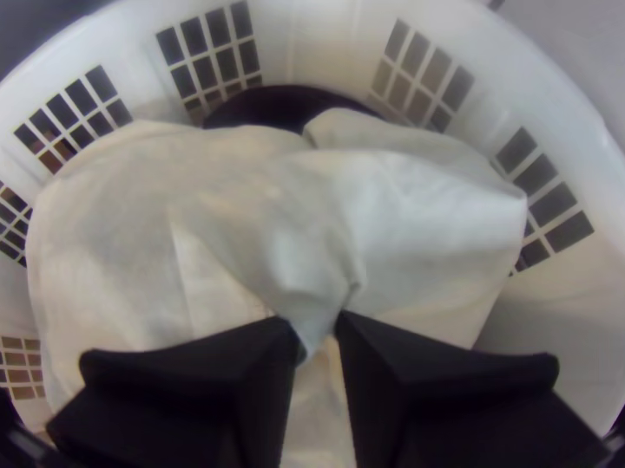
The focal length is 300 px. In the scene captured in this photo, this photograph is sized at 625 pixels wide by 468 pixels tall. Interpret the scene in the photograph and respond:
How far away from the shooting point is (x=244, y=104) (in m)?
0.251

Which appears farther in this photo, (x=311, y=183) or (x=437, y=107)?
(x=437, y=107)

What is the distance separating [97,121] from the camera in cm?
19.9

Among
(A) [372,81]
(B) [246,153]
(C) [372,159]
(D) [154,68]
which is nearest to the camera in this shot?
(C) [372,159]

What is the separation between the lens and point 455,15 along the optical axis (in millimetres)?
139

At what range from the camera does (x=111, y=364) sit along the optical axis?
0.037 metres

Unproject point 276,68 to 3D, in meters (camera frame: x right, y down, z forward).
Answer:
(-0.036, -0.166, 0.265)

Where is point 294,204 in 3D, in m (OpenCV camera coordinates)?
(-0.007, -0.012, 0.123)

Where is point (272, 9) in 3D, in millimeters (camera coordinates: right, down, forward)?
(-37, -202, 211)

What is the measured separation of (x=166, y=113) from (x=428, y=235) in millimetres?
247

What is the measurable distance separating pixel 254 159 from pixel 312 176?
0.054m

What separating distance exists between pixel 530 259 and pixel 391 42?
0.650ft

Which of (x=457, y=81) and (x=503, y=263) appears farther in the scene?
(x=457, y=81)

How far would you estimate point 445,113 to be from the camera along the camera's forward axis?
0.639 ft

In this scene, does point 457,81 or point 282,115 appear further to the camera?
point 282,115

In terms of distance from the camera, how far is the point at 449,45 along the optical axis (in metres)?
0.158

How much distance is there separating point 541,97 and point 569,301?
0.138 m

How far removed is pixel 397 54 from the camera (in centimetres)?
20.2

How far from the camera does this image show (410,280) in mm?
132

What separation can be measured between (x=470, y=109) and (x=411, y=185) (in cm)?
10.7

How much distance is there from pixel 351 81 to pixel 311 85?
0.044 metres

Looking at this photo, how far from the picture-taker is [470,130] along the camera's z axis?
0.601ft

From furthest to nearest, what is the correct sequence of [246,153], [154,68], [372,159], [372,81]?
[372,81] > [154,68] > [246,153] > [372,159]
